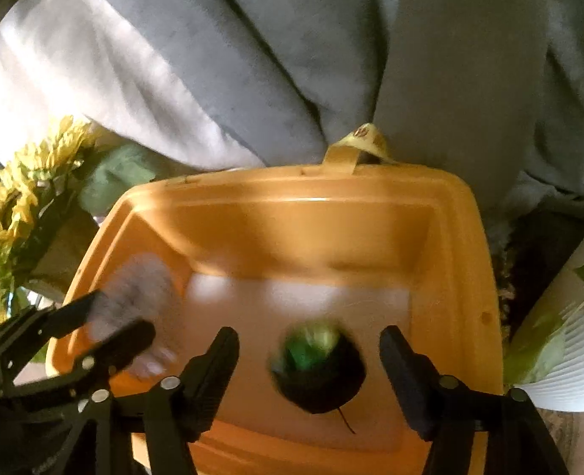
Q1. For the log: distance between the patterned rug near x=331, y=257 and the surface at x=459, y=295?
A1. no patterned rug visible

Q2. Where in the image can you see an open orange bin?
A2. x=453, y=232

